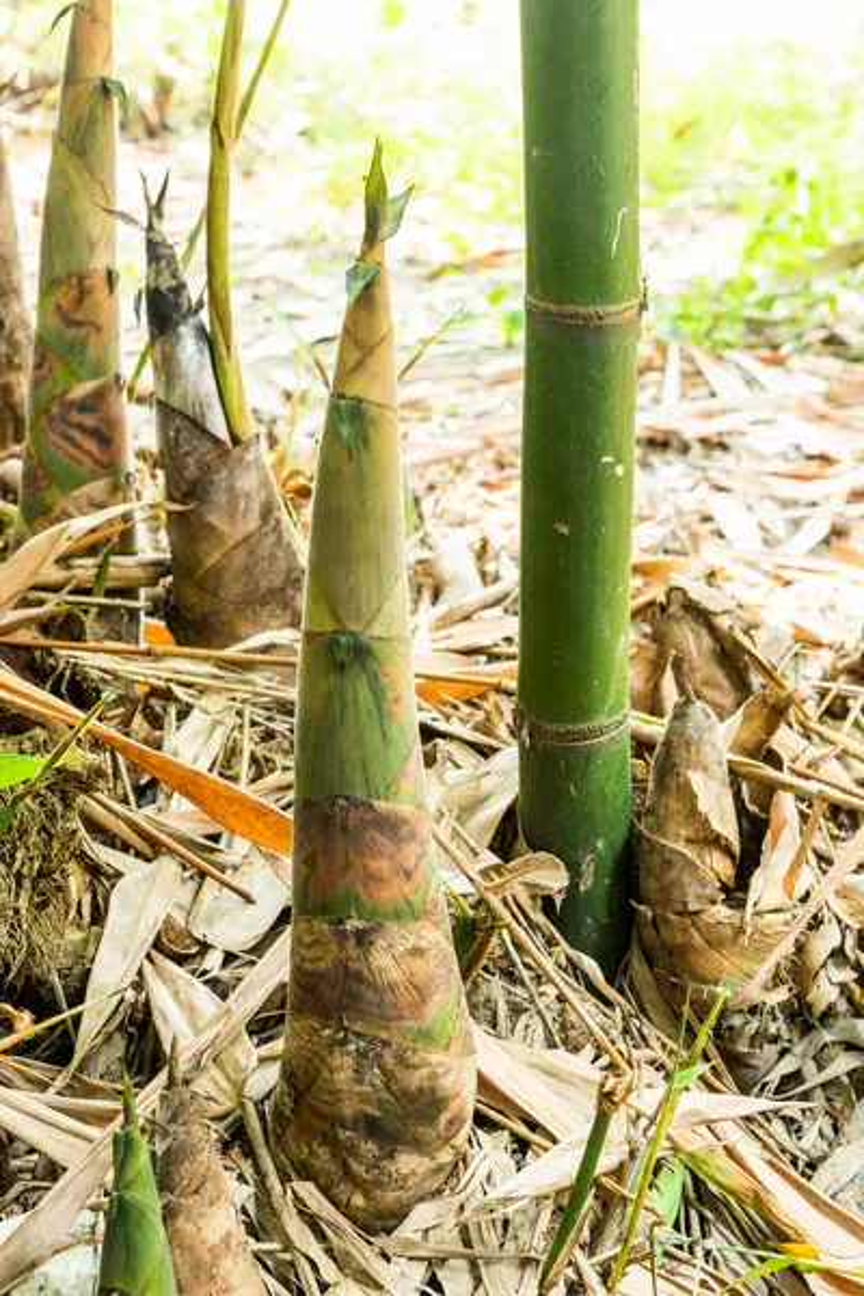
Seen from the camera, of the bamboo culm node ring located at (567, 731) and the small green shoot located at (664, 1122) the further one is the bamboo culm node ring.
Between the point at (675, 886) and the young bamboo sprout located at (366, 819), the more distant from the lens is the point at (675, 886).
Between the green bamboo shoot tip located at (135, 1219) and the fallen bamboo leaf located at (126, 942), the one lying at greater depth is the fallen bamboo leaf.
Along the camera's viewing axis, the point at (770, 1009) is 5 feet out.
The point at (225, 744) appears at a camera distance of 5 feet.
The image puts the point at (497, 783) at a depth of 5 feet.
